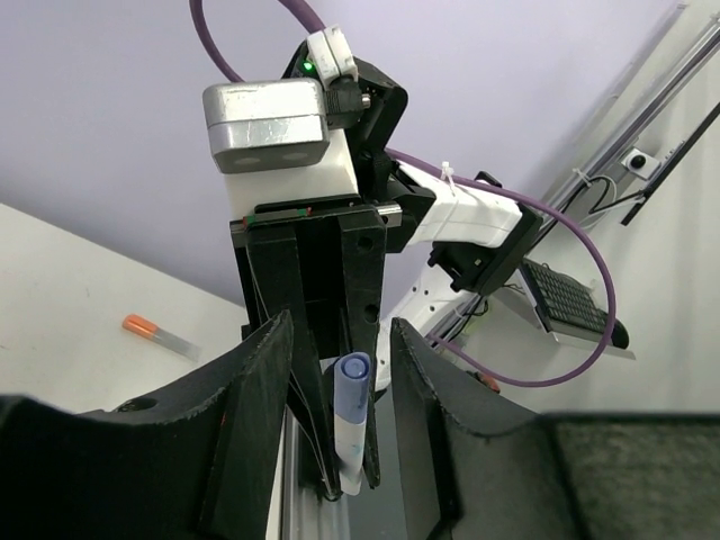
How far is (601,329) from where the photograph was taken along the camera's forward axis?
0.899 metres

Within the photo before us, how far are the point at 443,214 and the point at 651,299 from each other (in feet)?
3.390

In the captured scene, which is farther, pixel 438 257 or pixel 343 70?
pixel 438 257

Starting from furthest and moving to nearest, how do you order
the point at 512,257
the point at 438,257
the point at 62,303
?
the point at 62,303
the point at 438,257
the point at 512,257

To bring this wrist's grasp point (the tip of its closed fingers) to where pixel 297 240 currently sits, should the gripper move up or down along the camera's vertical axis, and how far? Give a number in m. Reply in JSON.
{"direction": "up", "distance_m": 0.032}

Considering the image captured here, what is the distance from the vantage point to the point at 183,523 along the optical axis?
64 mm

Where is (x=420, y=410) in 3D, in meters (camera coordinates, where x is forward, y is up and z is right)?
(0.074, -0.023, 0.010)

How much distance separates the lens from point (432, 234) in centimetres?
39.0

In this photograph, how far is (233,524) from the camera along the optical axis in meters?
0.081

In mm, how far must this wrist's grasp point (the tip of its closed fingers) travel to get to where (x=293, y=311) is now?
52

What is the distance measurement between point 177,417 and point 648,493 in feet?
0.181

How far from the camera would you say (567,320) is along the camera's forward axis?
0.784 meters

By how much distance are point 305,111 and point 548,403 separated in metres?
1.377

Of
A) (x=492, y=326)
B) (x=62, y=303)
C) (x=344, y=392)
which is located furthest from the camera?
(x=492, y=326)

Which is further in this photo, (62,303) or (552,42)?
(552,42)

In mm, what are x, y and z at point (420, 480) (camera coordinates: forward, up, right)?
(68, -32, 10)

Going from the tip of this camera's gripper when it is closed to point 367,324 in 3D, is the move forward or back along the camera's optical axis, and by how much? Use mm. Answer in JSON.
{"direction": "forward", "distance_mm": 54}

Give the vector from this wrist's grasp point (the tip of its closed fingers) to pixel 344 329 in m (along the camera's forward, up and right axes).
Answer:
(0.054, -0.008, 0.000)

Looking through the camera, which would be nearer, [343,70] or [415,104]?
[343,70]

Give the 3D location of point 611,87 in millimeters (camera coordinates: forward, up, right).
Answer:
(776, 331, 451)

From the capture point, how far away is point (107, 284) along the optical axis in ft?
2.254

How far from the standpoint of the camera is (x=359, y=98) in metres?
0.169

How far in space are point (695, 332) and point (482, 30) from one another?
41.63 inches

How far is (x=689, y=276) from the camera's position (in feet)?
3.624

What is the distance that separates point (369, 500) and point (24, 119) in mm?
789

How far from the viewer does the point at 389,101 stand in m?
0.254

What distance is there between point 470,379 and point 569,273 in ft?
3.487
